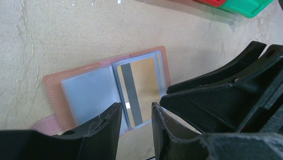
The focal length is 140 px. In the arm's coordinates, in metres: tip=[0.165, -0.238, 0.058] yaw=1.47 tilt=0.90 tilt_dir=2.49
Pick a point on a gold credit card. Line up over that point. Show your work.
Gold credit card: pixel (144, 84)
Going straight down, the gripper lands at: (117, 97)
Offset right in the image ≈ 0.039 m
Offset up in the image ≈ 0.015 m
Image right, in the arm's axes = (cos(yaw), sin(yaw)) = (cos(1.47), sin(1.47)) = (0.101, 0.995)
Image up, in the arm's axes = (-sin(yaw), cos(yaw)) = (-0.995, 0.101)
Move = offset right * image right + offset up * image up = 0.039 * (0.101, 0.995) + 0.015 * (-0.995, 0.101) = (-0.011, 0.040) m
New position = tip + move = (0.165, -0.238) + (-0.011, 0.040) = (0.154, -0.198) m
Length of the move = sqrt((-0.011)^2 + 0.040^2) = 0.041 m
Already lined up (within 0.02 m)? 0.041 >= 0.02, so no
